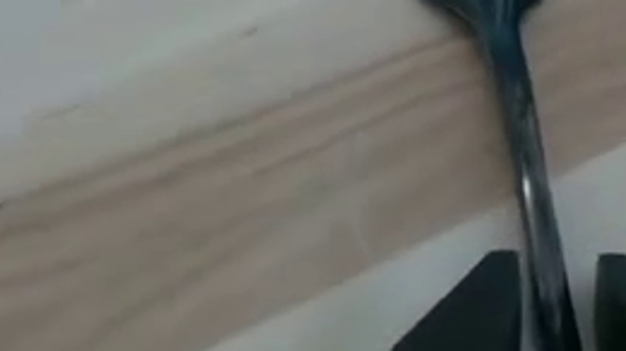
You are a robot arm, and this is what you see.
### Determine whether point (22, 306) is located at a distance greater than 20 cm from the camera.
no

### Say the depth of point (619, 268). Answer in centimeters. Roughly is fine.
It's roughly 9 cm from the lens.

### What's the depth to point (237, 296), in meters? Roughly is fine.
Roughly 0.11 m.

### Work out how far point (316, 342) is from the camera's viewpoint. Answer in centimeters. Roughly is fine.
The depth is 11 cm.

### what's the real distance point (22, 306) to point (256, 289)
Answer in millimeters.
roughly 31 mm

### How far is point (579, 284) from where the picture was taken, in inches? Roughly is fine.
Looks like 4 in.

